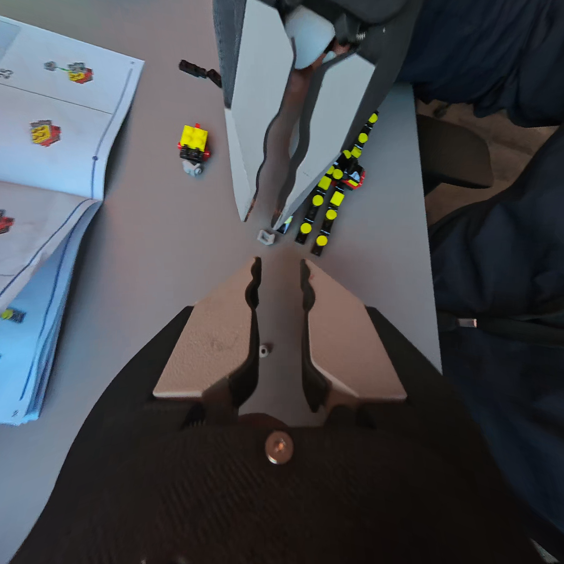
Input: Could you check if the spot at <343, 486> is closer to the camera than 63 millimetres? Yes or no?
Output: Yes
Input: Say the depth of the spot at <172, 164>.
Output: Approximately 181 millimetres
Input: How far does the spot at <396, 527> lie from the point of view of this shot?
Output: Approximately 40 millimetres
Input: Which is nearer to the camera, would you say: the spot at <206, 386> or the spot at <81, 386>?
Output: The spot at <206, 386>
